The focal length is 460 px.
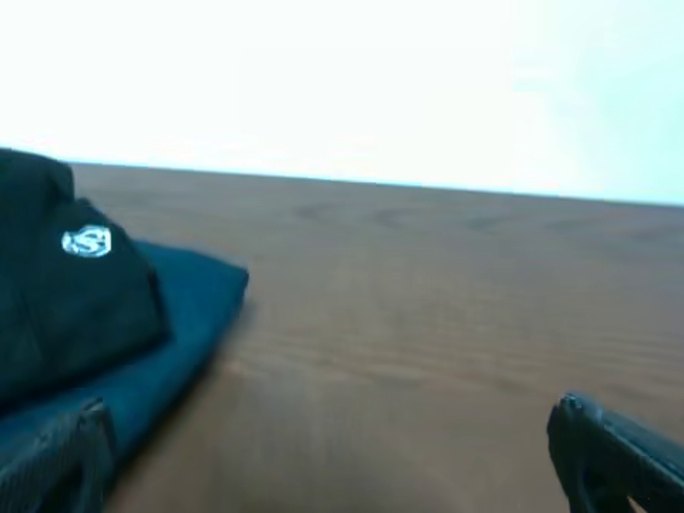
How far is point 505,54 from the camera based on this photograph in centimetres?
52.8

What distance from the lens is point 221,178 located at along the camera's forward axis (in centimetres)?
59.4

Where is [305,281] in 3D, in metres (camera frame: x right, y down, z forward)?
(-0.033, 0.023, 0.419)

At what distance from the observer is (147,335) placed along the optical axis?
23.6 centimetres

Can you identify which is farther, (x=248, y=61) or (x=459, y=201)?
(x=459, y=201)

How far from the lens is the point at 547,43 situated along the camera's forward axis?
0.521m

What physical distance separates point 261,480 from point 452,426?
12.4 centimetres

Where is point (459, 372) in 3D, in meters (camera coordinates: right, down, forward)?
(0.086, 0.085, 0.338)

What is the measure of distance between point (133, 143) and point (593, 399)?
579 millimetres

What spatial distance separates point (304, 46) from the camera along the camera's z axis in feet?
1.734

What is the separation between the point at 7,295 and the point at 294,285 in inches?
9.51

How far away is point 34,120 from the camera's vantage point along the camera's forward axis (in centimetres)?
58.3

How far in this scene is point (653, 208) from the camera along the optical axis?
24.50 inches

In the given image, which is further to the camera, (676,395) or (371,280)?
(371,280)

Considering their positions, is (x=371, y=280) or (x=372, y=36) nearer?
(x=371, y=280)

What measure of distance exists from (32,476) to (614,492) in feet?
0.305

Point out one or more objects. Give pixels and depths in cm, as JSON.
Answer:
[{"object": "navy-blue garment", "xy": [181, 321], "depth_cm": 27.1}, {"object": "T-shirt", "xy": [2, 321], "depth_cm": 18.9}]

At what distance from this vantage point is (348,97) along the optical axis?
55.7cm
